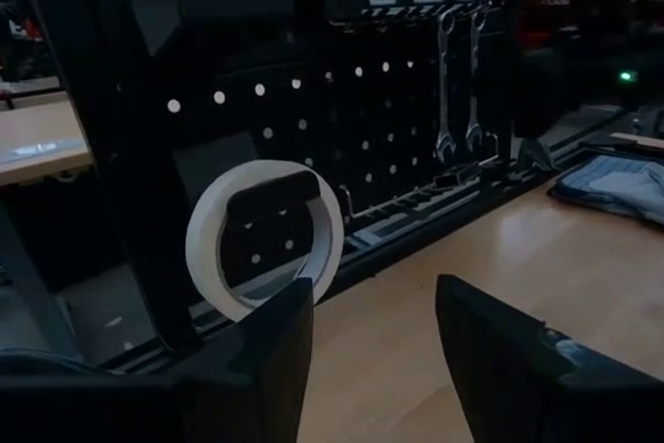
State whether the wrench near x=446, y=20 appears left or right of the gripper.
Right, as far as I can tell.

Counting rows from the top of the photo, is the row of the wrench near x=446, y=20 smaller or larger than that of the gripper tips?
The row number is smaller for the wrench near x=446, y=20.

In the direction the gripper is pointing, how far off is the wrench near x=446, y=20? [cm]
Approximately 31.0 cm.

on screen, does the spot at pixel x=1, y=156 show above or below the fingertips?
In the picture, the spot at pixel x=1, y=156 is above the fingertips.

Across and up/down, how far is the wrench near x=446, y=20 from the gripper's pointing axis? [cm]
Move 9.1 cm to the right and 10.8 cm up.

